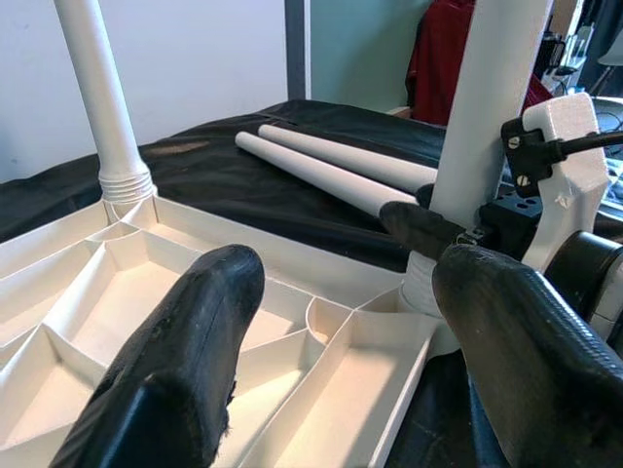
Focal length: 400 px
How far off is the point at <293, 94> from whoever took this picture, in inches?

approx. 40 in

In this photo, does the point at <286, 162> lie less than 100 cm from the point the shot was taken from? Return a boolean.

true

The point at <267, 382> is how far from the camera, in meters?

approx. 0.24 m

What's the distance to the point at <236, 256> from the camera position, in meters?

approx. 0.09 m

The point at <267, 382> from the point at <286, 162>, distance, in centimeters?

approx. 41 cm

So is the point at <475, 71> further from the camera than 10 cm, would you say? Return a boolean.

true

